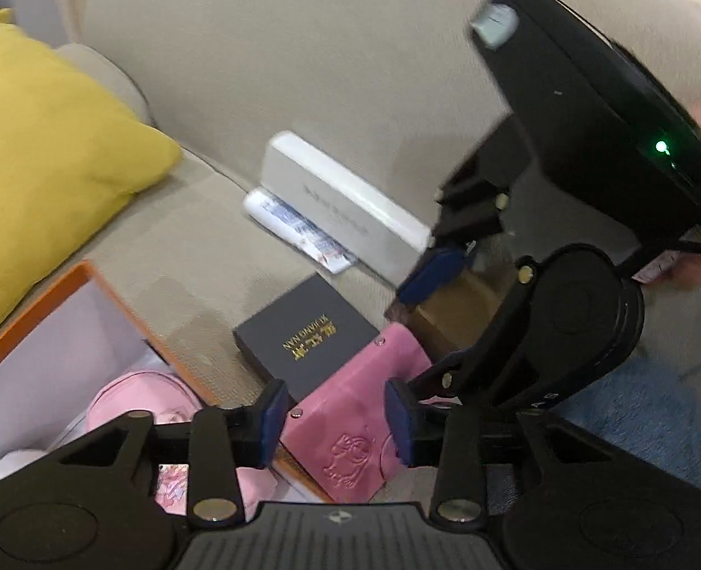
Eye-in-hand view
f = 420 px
1. Am I right that the surface at (83, 449) is closer to the camera than the surface at (514, 329), or not?
yes
2. What distance separates the surface at (527, 448) from the camera, in inches? Roughly is fine.
Around 3 inches.
3. Is distance camera to the surface at (122, 253) smaller than 8 inches?
no
